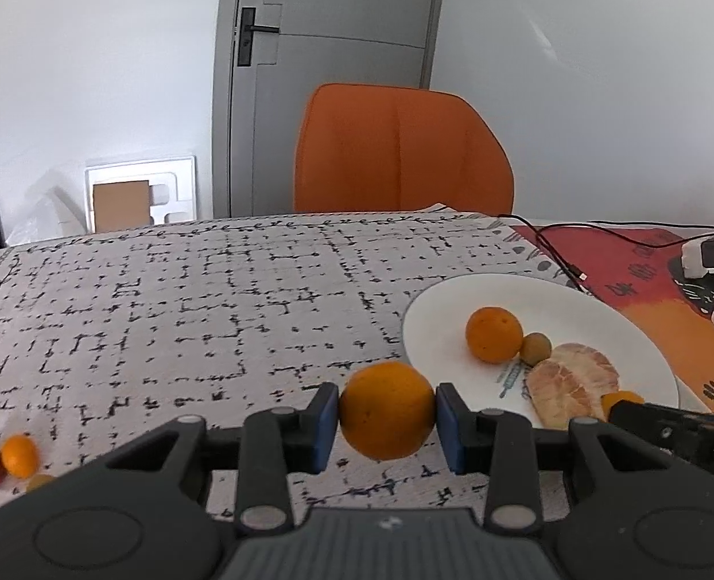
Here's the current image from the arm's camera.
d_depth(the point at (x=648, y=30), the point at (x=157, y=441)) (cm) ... 58.9
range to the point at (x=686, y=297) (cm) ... 46.0
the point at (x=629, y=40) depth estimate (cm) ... 73.2
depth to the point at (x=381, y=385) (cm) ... 13.7
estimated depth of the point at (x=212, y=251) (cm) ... 43.1
